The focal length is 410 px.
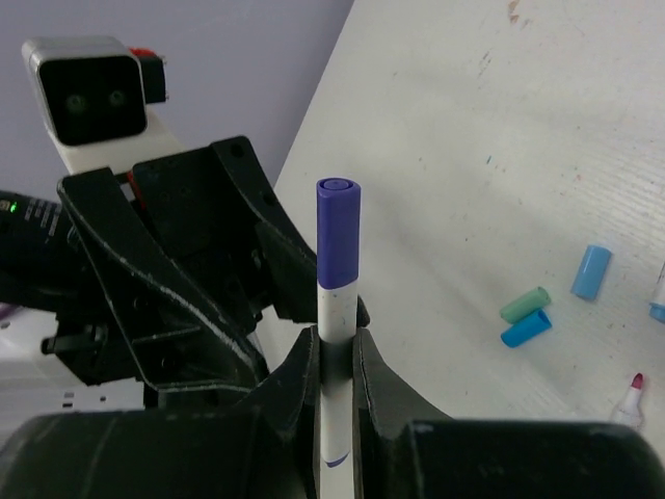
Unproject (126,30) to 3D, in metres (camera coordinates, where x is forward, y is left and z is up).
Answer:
(0.504, 0.268, 0.281)

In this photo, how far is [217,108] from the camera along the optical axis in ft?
1.966

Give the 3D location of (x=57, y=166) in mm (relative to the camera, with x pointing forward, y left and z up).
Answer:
(551, 387, 122)

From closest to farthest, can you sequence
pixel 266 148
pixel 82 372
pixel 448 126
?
pixel 82 372
pixel 448 126
pixel 266 148

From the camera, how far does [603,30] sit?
0.862ft

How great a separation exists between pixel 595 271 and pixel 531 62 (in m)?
0.168

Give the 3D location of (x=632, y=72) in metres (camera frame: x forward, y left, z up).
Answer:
(0.243, -0.175, 0.111)

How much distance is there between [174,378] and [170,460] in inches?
6.21

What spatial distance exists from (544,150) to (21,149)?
610 mm

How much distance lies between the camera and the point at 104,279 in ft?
0.565

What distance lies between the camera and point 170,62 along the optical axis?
21.37 inches

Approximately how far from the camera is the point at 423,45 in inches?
16.18

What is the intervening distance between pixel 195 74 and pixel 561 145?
48.9 centimetres

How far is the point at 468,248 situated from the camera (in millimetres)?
315

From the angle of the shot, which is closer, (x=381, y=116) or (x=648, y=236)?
(x=648, y=236)

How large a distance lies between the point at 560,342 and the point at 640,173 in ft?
0.351

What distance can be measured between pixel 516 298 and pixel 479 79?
0.189m

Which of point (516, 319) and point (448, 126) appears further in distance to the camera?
point (448, 126)

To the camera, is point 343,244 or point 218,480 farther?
point 343,244

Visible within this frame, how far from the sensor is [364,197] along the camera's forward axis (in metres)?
0.442

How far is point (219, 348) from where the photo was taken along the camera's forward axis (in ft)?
0.475

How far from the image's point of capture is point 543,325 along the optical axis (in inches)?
9.81

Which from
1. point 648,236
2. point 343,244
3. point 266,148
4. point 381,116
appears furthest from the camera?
point 266,148
